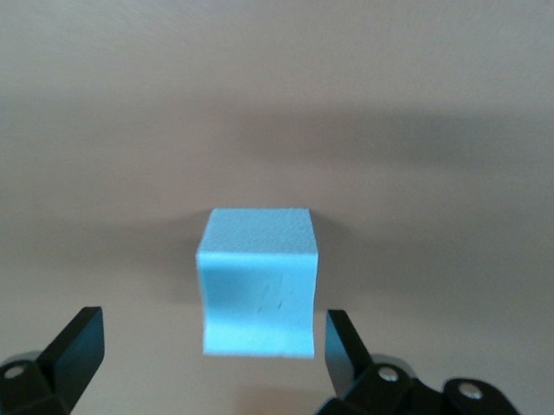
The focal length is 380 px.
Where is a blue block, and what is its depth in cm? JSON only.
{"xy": [257, 254], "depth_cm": 18.7}
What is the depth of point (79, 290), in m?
0.271
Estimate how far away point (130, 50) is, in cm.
21.8
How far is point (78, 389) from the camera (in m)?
0.127
